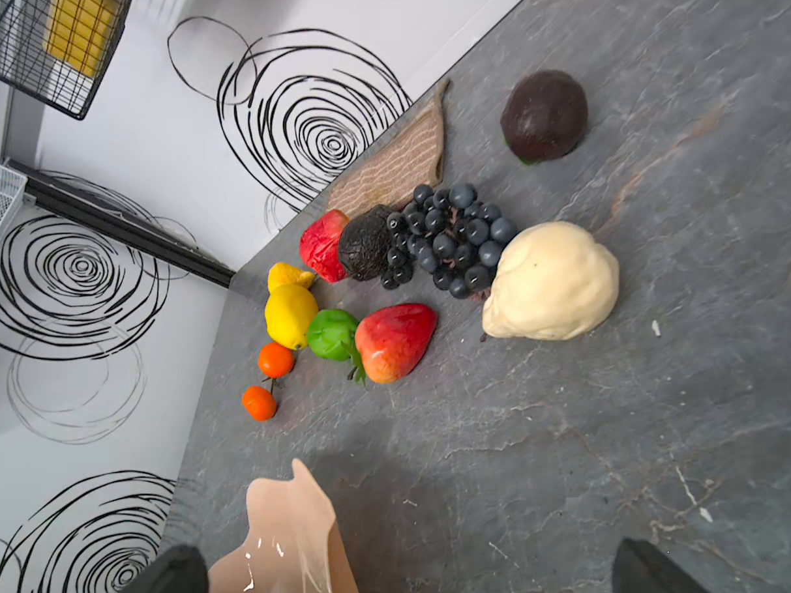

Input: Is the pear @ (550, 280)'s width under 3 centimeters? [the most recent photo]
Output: No.
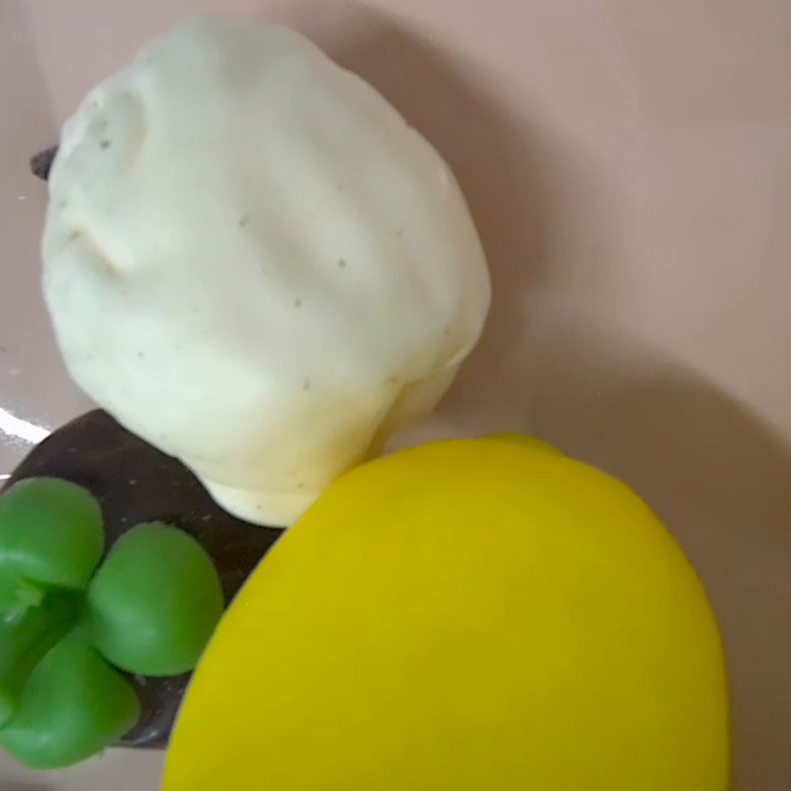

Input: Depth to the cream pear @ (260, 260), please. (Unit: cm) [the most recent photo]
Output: 8.5 centimeters.
